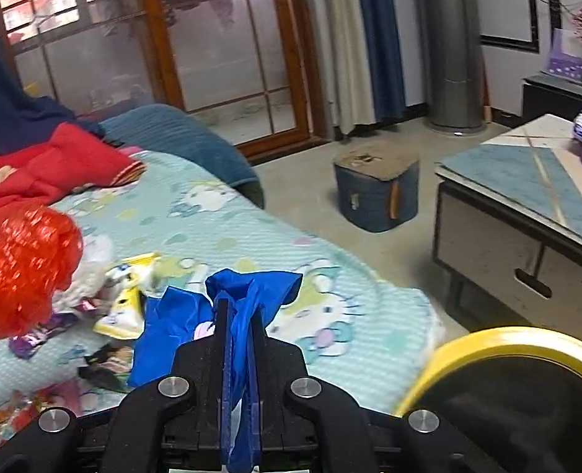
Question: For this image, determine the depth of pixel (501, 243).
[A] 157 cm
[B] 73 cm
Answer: B

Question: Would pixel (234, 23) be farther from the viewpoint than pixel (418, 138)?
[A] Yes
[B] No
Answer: B

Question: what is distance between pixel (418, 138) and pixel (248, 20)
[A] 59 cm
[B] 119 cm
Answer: B

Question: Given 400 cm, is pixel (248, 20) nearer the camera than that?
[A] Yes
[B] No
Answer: A

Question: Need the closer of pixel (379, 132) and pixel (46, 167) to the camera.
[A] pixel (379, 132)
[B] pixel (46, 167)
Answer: B

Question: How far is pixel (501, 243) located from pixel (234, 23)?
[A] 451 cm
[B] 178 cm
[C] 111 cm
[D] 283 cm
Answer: B

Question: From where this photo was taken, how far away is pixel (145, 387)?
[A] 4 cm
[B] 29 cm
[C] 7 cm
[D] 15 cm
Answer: C

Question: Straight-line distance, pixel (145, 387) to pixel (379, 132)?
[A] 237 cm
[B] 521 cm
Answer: A

